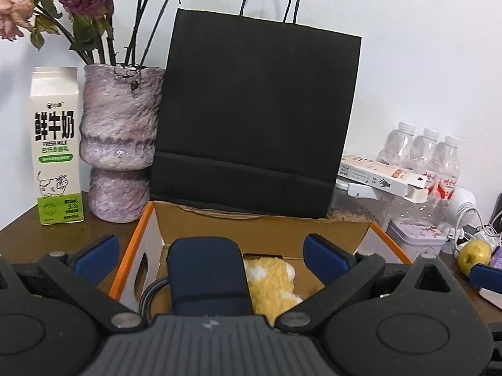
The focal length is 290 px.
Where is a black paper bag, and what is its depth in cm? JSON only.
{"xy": [255, 110], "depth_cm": 36.9}
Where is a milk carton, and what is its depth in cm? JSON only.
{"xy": [55, 119], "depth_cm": 35.4}
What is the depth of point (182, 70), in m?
0.367
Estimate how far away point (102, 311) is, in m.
0.061
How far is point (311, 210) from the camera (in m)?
0.388
